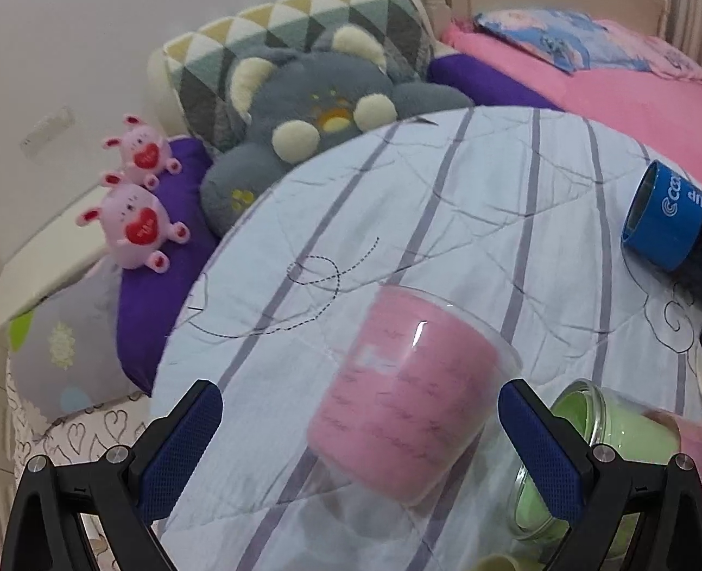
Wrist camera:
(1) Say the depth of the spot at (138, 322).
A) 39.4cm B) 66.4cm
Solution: A)
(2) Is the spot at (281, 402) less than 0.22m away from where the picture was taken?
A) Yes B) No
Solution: A)
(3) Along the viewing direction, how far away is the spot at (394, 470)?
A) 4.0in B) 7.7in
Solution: A)
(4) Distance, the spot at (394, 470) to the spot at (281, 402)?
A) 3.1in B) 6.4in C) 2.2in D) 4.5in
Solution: A)
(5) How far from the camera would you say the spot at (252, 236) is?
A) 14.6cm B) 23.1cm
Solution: B)
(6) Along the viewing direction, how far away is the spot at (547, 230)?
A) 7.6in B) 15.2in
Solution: A)
